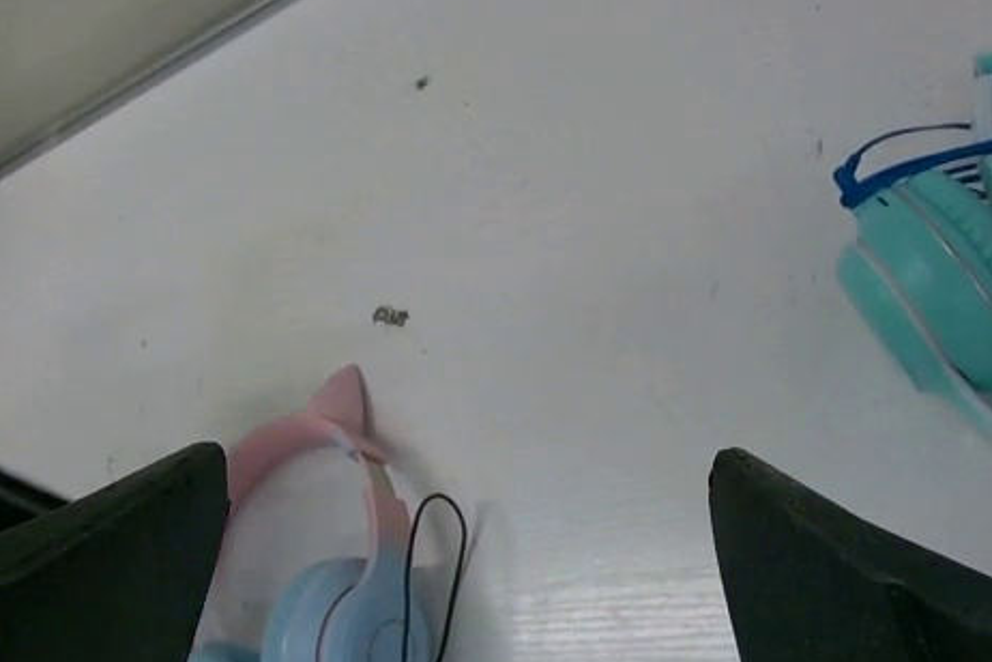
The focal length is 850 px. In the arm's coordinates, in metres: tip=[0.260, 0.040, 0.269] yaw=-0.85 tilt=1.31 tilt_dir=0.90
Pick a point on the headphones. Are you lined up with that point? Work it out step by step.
Headphones: at (318, 641)
Going straight down, the gripper lands at: (825, 597)
Gap right in the image ≈ -0.211 m
Gap up in the image ≈ -0.016 m
Image right, in the arm's axes = (cos(yaw), sin(yaw)) = (cos(-0.85), sin(-0.85)) = (0.660, -0.751)
Image up, in the arm's axes = (-sin(yaw), cos(yaw)) = (0.751, 0.660)
Move = gap right · image right + gap up · image up = -0.211 · (0.660, -0.751) + (-0.016) · (0.751, 0.660) = (-0.151, 0.148) m
New position = tip + move = (0.260, 0.040) + (-0.151, 0.148) = (0.109, 0.188) m
Length of the move = √((-0.151)² + 0.148²) = 0.211 m
Lined up (within 0.02 m)? 0.211 ≥ 0.02, so no
